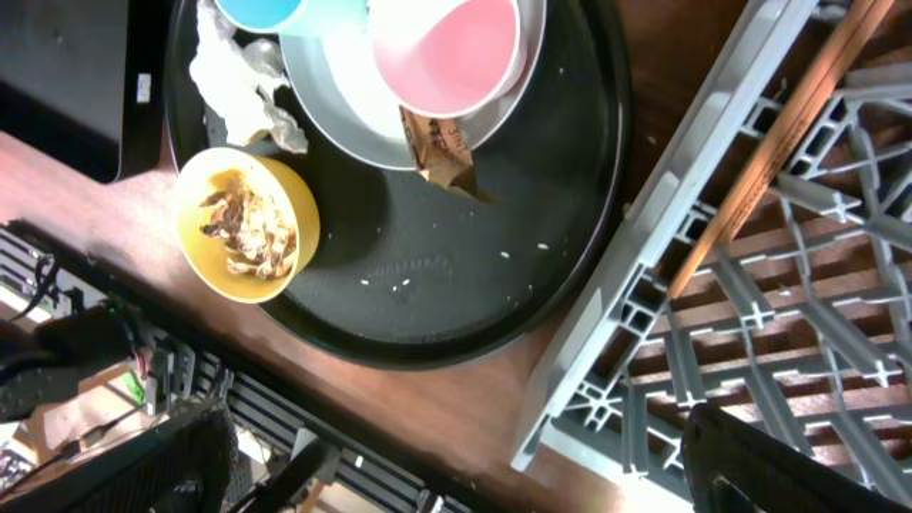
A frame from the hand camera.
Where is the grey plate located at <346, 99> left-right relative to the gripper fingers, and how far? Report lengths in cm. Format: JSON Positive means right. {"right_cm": -8}
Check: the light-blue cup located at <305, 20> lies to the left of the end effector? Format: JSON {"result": true}
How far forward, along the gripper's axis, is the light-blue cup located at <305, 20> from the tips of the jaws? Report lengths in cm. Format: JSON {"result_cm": 21}
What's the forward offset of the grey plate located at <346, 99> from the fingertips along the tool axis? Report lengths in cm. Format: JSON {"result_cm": 29}
